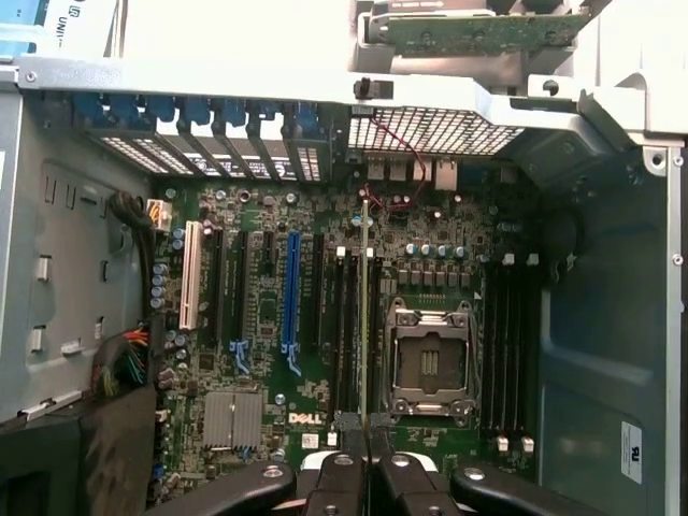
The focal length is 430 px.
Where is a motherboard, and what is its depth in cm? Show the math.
Position in the image: (261, 287)
Edges: (166, 339), (526, 326)
Size in pixels = √((526 - 166)² + (339 - 326)²) = 360 px
Physical size ≈ 29.6 cm
Distance = focal length × physical size / size in pixels = 430 × 29.6 / 360 = 35.4 cm
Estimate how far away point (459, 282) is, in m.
0.354
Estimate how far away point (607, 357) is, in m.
0.268
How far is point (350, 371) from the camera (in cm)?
34.6
